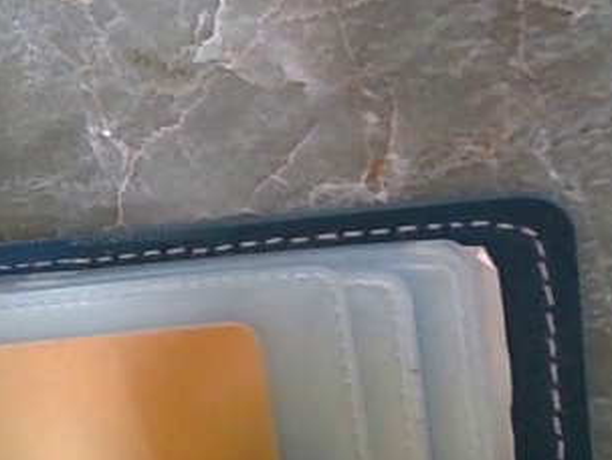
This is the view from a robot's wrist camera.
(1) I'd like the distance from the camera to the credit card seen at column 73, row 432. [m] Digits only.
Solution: 0.093
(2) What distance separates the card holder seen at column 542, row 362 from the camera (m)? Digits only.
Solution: 0.086
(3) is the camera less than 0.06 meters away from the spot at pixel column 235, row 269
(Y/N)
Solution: N
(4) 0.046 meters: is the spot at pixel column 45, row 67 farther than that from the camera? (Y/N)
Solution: Y
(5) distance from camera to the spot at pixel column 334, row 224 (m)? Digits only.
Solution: 0.090
